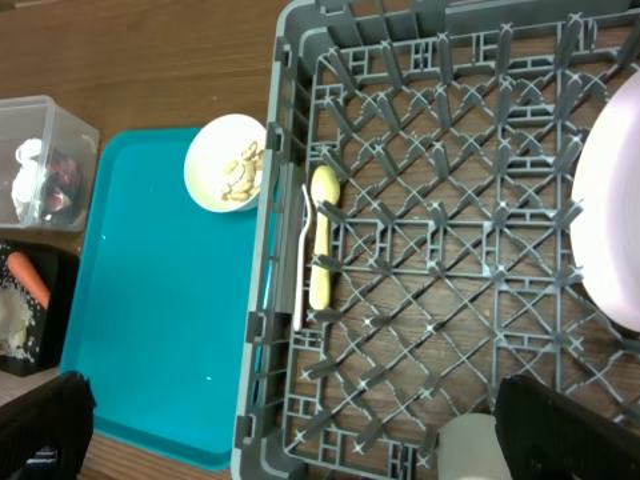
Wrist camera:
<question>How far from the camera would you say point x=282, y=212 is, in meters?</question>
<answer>0.447 meters</answer>
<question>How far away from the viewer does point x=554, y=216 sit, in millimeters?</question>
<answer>412 millimeters</answer>
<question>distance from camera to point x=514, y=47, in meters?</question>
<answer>0.458 meters</answer>
